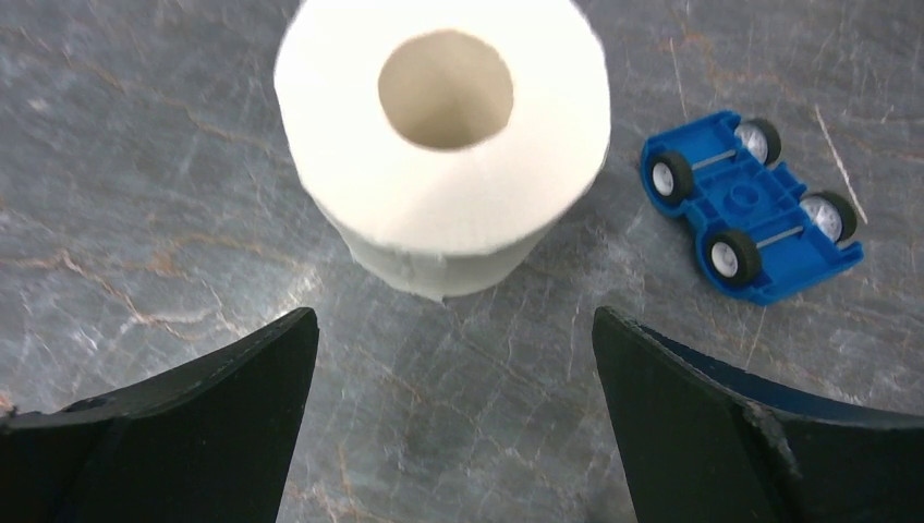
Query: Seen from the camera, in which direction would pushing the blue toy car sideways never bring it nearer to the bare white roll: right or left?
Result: right
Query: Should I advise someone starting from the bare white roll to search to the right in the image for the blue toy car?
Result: yes
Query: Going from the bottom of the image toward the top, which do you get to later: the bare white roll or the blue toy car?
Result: the bare white roll
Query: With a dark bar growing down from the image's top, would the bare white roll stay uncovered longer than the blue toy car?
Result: no
